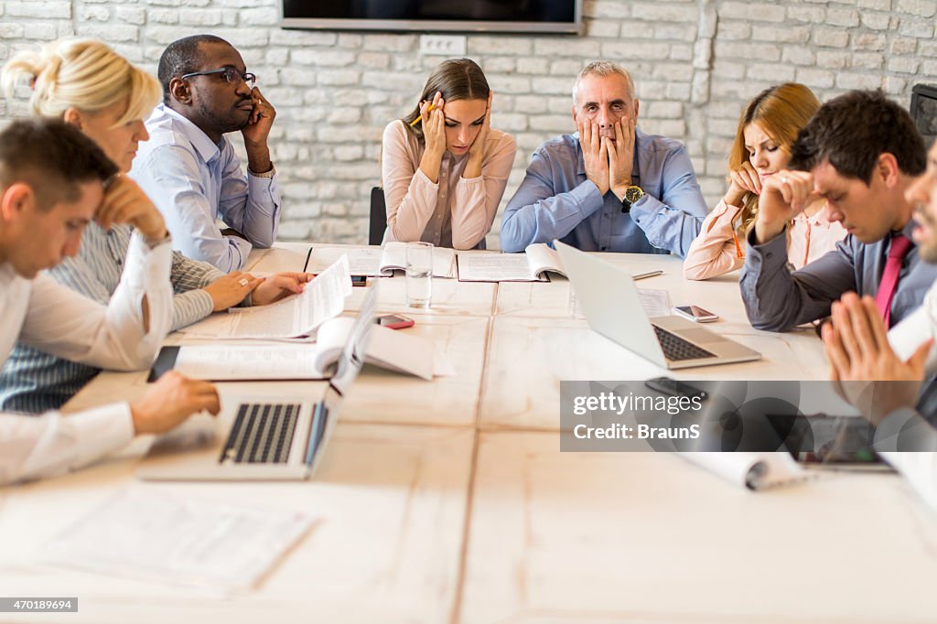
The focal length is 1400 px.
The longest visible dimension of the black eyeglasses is 0.15 m.
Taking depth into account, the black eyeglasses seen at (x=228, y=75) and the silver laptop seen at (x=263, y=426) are 1.23 m apart.
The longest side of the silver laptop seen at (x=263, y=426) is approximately 0.33 m.
